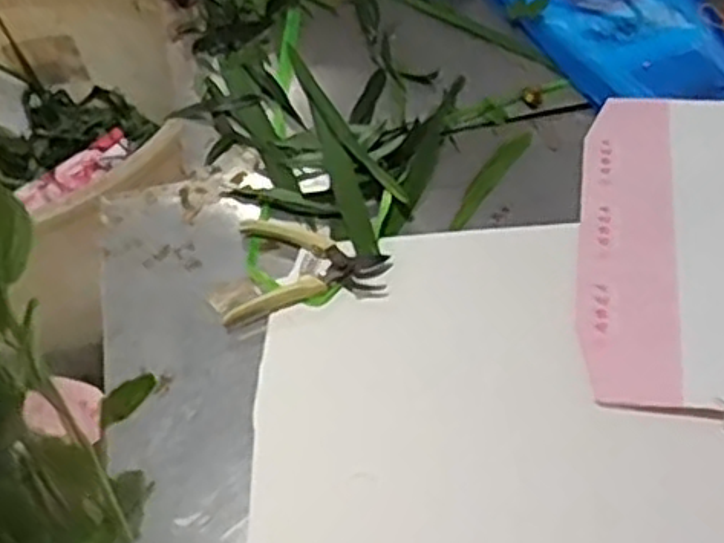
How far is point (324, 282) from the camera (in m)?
0.837
